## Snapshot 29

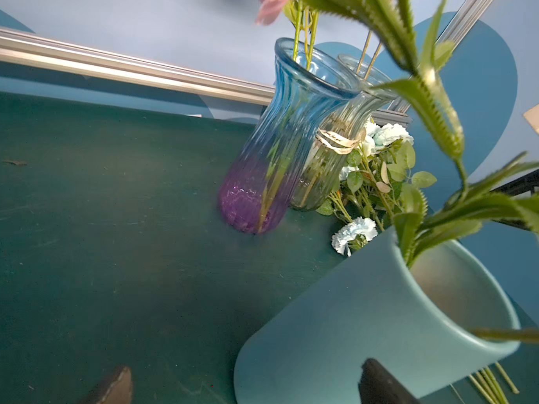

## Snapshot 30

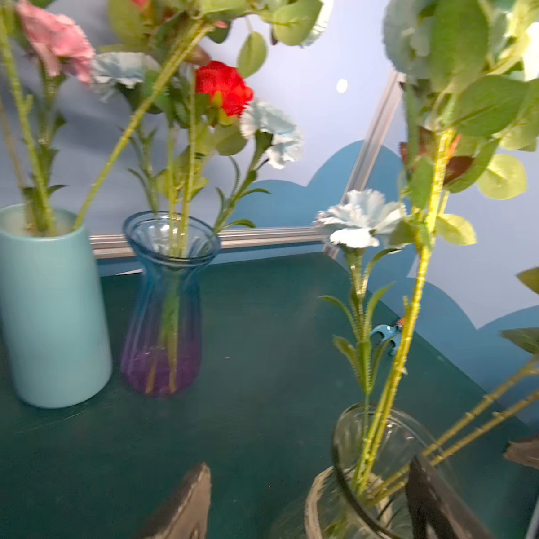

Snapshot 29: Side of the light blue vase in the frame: right.
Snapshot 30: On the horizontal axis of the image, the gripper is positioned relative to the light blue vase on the right.
